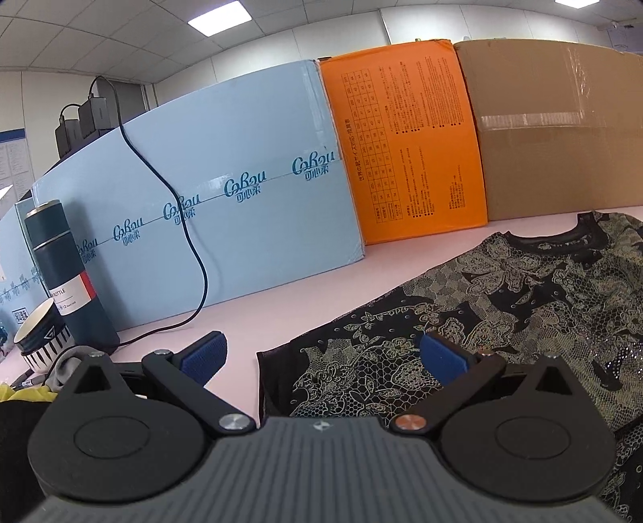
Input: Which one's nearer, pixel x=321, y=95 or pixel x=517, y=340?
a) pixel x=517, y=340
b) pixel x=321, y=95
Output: a
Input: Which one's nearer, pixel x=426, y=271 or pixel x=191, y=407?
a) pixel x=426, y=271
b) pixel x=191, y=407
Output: b
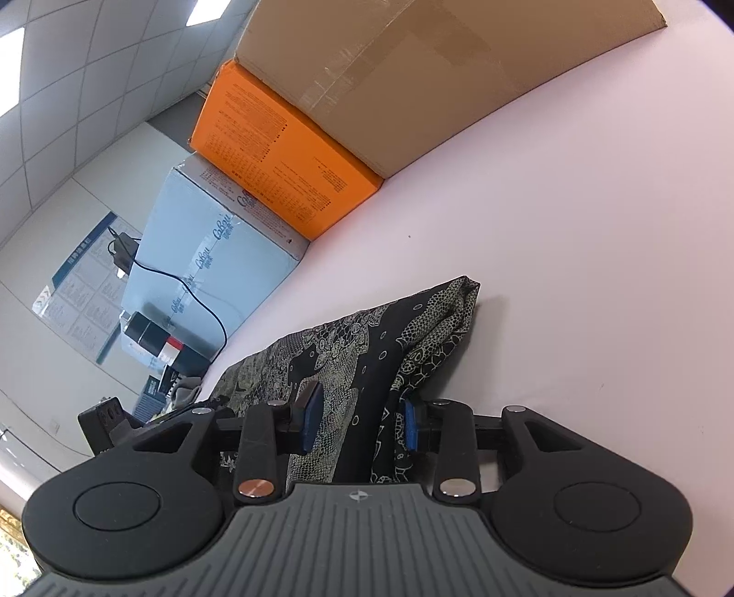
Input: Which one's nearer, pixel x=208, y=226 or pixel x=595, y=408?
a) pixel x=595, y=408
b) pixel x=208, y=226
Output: a
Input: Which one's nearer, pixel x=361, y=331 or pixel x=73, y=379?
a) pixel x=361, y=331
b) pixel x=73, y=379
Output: a
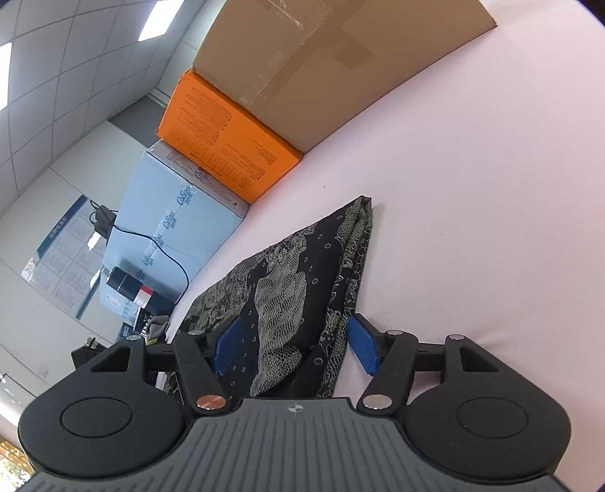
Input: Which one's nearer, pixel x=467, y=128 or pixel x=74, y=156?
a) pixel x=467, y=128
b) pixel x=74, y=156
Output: a
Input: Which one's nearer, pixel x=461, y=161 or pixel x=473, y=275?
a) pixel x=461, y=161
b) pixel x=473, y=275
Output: b
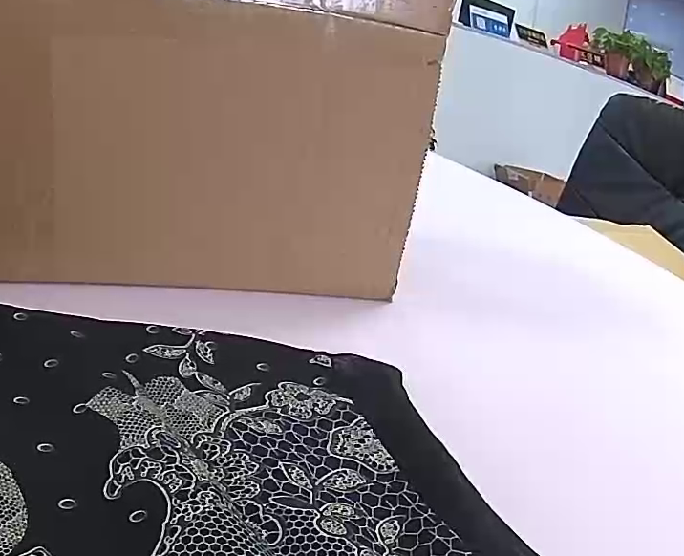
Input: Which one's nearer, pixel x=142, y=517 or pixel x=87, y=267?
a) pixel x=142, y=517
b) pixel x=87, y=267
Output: a
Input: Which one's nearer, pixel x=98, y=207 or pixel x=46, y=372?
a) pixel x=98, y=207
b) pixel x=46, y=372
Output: b
